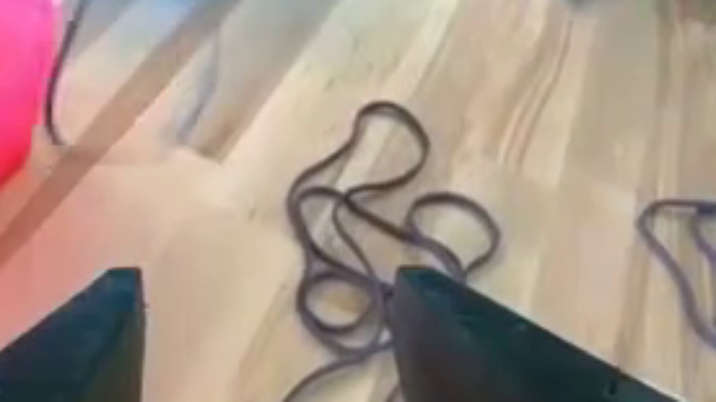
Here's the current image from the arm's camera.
| the surface at (190, 120) depth from viewpoint (centimeters) | 36.5 |
| true distance the surface at (623, 6) to the surface at (190, 120) (centimeters) | 30.3 |
| distance from camera to the surface at (154, 141) (centimeters) | 35.1 |
| Euclidean distance the surface at (351, 195) to the surface at (354, 102) (centimeters) | 6.4 |
| the surface at (623, 6) distance from viewpoint (centimeters) | 54.2 |
| the surface at (509, 325) z distance from camera (centimeters) | 9.1 |
| depth reading for the surface at (263, 229) (centimeters) | 33.3 |
| camera-to-surface at (354, 102) distance (centimeters) | 40.5 |
